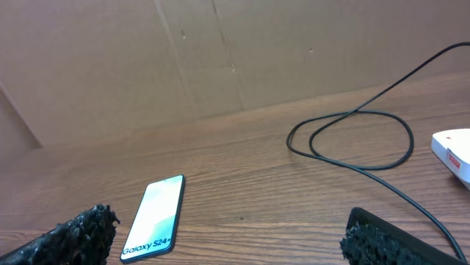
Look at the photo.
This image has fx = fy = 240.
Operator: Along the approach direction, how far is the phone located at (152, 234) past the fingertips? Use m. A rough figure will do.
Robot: About 0.17 metres, forward only.
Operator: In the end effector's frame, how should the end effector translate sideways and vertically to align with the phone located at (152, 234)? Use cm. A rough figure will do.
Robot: The gripper should go 12 centimetres left and 20 centimetres down.
